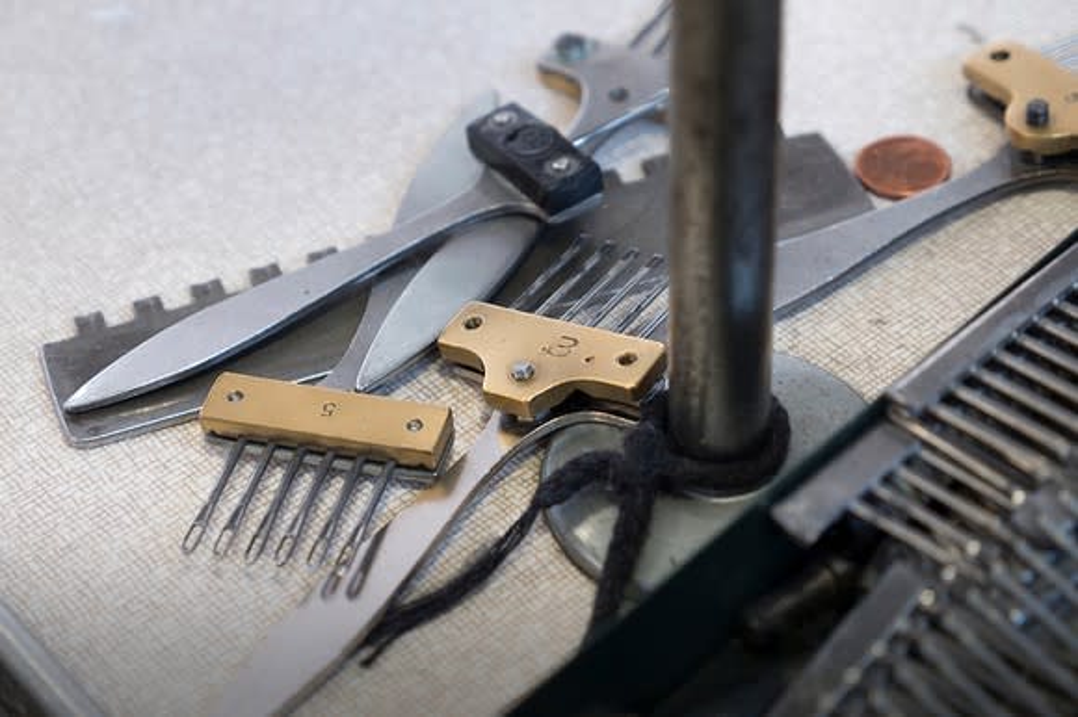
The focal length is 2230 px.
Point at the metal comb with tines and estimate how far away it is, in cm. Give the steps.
Location: (342, 318)
Endpoints: (52, 396), (844, 168)
Span in pixels = √((844 - 52)² + (396 - 168)²) = 824 px
Actual span ≈ 14.3 cm
Distance = focal length · actual span / span in pixels = 2230 · 14.3 / 824 = 38.7 cm
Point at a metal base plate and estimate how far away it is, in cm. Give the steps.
Location: (690, 513)
Endpoints: (564, 547), (854, 391)
Span in pixels = √((854 - 564)² + (547 - 391)²) = 329 px
Actual span ≈ 5.1 cm
Distance = focal length · actual span / span in pixels = 2230 · 5.1 / 329 = 34.6 cm
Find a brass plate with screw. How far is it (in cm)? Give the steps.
Location: (328, 420)
Endpoints: (203, 404), (450, 437)
Span in pixels = √((450 - 203)² + (437 - 404)²) = 249 px
Actual span ≈ 4.0 cm
Distance = focal length · actual span / span in pixels = 2230 · 4.0 / 249 = 35.8 cm
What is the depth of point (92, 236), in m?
0.410
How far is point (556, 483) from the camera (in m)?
0.344
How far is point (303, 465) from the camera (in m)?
0.360
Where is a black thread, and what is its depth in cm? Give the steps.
Location: (632, 513)
Endpoints: (365, 639), (788, 417)
Span in pixels = √((788 - 365)² + (639 - 417)²) = 478 px
Actual span ≈ 7.3 cm
Distance = focal length · actual span / span in pixels = 2230 · 7.3 / 478 = 34.1 cm
